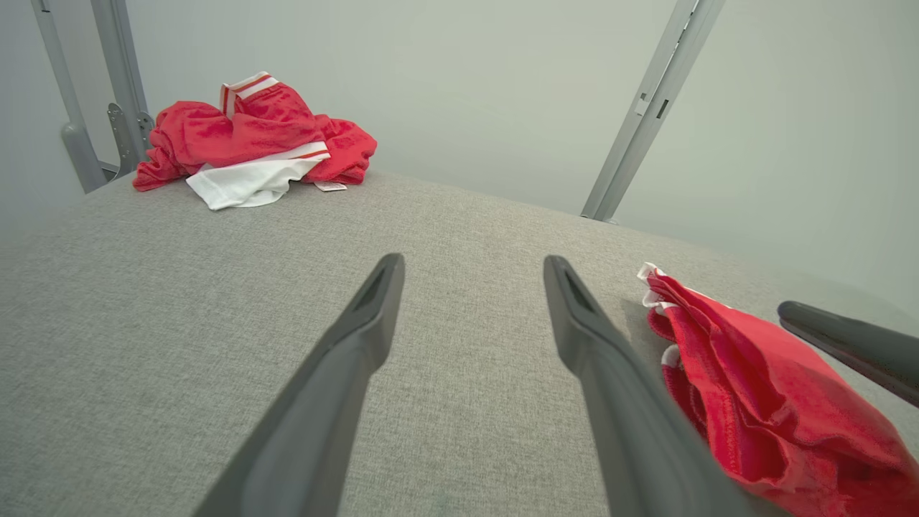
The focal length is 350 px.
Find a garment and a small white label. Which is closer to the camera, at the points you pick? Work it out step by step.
Garment: pixel (250, 133), depth ≈ 31.5 cm
Small white label: pixel (327, 185), depth ≈ 37.6 cm
Comparison: 31.5 < 37.6
Answer: garment
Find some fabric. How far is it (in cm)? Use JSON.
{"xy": [783, 435], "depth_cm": 18.1}
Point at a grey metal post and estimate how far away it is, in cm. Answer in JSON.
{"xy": [75, 135], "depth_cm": 60.5}
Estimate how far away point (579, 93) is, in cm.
64.4
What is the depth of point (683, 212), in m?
0.760
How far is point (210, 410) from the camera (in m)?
0.177
